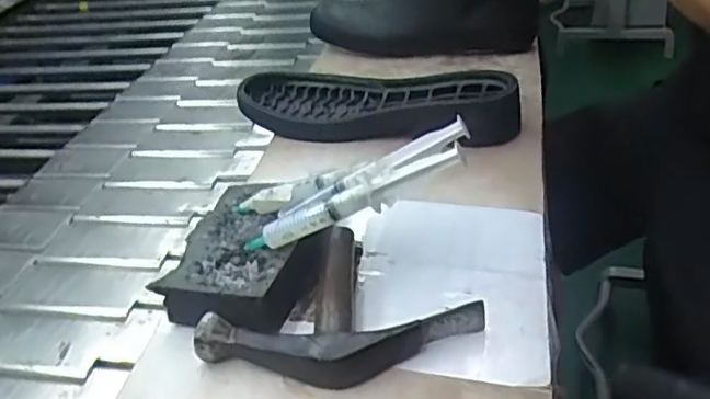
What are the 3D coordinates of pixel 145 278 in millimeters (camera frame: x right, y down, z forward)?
(-182, 69, 605)

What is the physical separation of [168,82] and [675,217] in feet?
2.538

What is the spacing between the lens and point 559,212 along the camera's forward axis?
1.064 metres

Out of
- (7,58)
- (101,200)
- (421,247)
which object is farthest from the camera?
(7,58)

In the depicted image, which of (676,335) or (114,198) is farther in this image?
(676,335)

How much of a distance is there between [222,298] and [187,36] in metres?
0.789

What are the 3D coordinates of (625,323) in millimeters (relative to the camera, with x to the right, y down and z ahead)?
(552, 254, 1428)

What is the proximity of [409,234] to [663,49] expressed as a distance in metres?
2.507

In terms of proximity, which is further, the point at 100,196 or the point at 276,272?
the point at 100,196

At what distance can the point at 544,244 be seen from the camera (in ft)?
1.636

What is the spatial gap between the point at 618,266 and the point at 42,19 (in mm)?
1239

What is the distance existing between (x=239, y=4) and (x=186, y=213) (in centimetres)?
72.7

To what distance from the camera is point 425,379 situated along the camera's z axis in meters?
0.401

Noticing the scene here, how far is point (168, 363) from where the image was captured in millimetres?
434

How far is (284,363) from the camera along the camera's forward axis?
405 millimetres

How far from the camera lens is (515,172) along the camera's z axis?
0.589m

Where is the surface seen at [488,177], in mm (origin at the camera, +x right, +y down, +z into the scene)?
(111, -19, 582)

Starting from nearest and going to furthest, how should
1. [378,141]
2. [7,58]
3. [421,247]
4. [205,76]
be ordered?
[421,247], [378,141], [205,76], [7,58]

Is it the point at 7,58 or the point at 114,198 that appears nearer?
the point at 114,198

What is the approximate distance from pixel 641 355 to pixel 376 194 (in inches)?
46.51

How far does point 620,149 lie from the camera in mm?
980

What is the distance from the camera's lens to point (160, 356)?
1.438ft

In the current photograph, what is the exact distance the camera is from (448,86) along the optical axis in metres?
0.677
